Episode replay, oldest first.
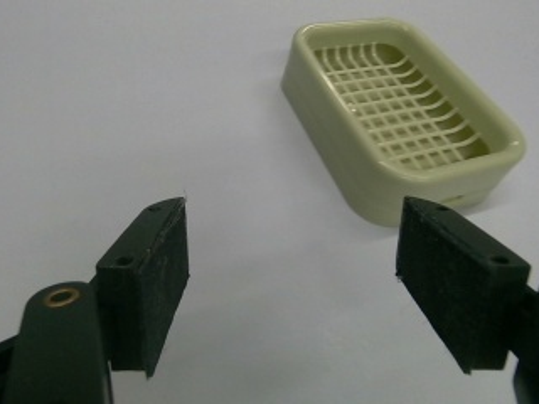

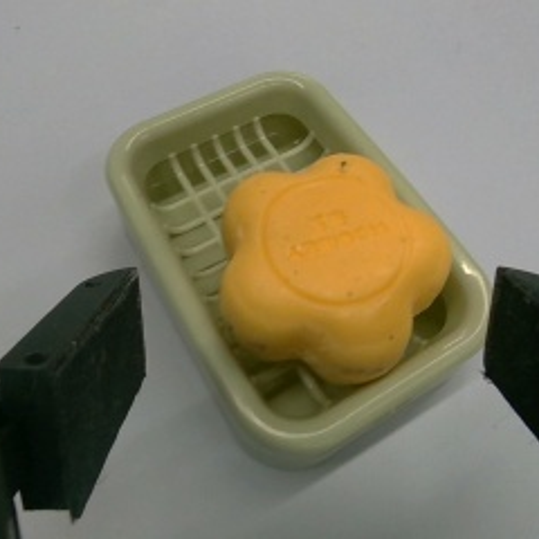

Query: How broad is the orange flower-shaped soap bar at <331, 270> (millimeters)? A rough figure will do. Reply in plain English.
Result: Edge to edge, the orange flower-shaped soap bar at <331, 270> spans 62 mm.
